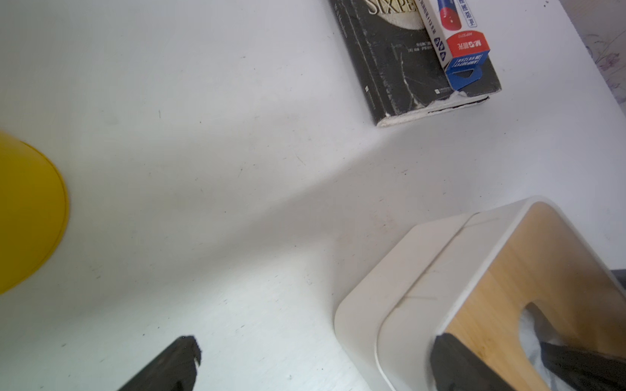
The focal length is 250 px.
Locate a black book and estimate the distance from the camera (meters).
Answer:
[401,66], 0.234 meters

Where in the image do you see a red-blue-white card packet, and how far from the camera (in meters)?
(456, 27), 0.242 meters

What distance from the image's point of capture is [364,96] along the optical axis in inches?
9.36

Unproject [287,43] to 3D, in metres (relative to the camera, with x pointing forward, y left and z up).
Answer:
(0.228, 0.022, 0.125)

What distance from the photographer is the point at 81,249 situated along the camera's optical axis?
0.153 meters

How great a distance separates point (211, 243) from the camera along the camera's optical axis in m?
0.173

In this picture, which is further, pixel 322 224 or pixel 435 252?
pixel 322 224

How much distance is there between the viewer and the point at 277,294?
6.95 inches

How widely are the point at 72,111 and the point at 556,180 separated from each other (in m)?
0.454

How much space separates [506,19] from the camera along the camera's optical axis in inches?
13.07

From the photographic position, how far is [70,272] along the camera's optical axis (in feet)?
0.488

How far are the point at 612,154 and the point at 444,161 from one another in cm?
28.1

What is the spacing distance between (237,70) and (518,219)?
21.2 cm

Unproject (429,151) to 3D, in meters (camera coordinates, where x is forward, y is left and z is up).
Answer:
(0.244, -0.112, 0.039)

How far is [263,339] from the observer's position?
0.549ft

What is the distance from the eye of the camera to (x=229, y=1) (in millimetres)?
221

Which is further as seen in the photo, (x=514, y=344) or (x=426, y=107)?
(x=426, y=107)

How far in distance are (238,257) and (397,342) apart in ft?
0.371

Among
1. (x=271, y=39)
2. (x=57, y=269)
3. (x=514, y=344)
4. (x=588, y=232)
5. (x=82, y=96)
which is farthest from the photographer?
(x=588, y=232)

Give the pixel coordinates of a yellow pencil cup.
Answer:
(2, 215)
